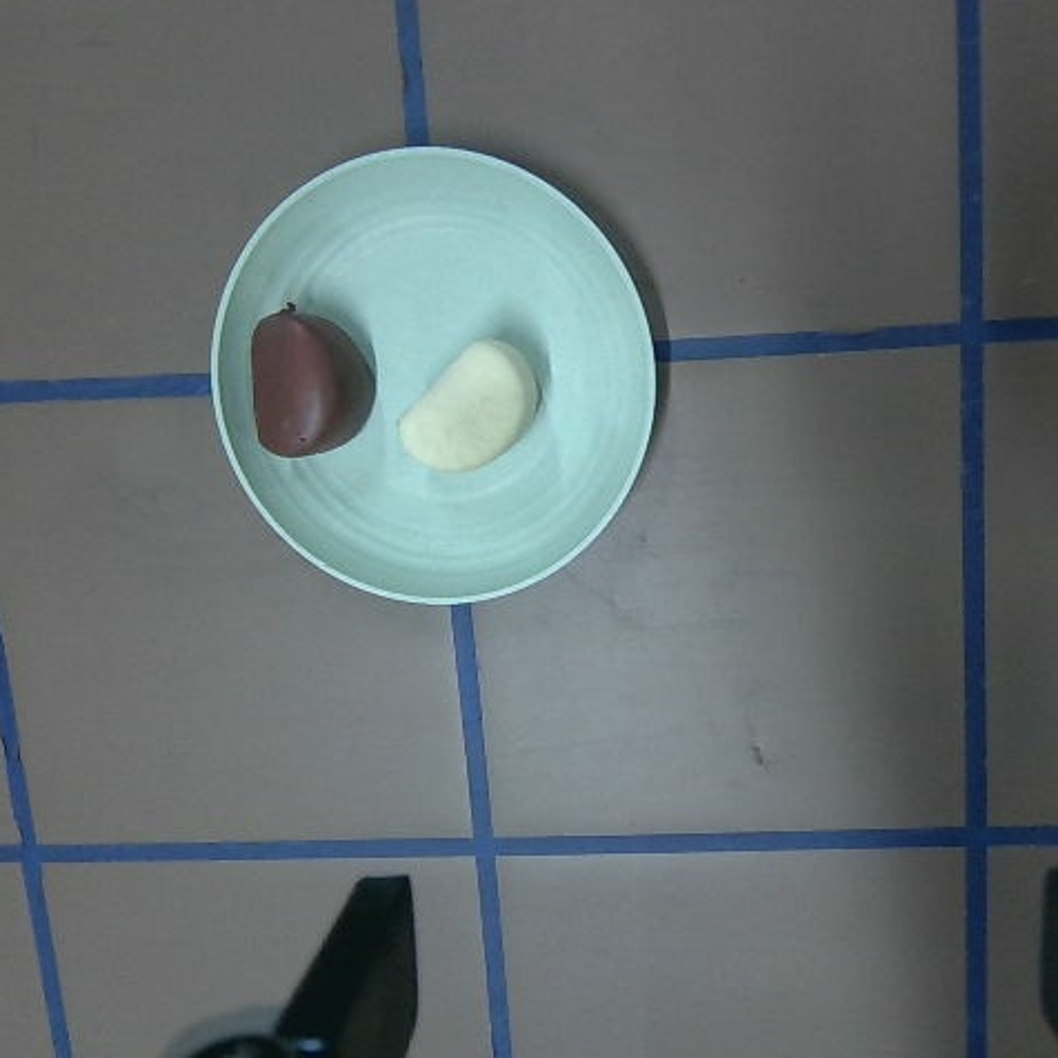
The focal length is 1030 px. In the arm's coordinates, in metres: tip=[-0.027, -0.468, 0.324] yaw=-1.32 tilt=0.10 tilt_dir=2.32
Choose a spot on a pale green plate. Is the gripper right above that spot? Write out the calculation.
Pale green plate: at (430, 247)
Where the gripper would land: (729, 543)
Offset right in the picture ≈ -0.136 m
Offset up in the picture ≈ 0.138 m
Picture right, in the arm's axes = (cos(yaw), sin(yaw)) = (cos(-1.32), sin(-1.32)) = (0.248, -0.969)
Picture up, in the arm's axes = (-sin(yaw), cos(yaw)) = (0.969, 0.248)
Move = offset right × picture right + offset up × picture up = -0.136 × (0.248, -0.969) + 0.138 × (0.969, 0.248) = (0.100, 0.166) m
Target = tip + move = (-0.027, -0.468) + (0.100, 0.166) = (0.073, -0.302) m
Distance to move = √(0.100² + 0.166²) = 0.194 m
Lined up (within 0.02 m)? 0.194 ≥ 0.02, so no
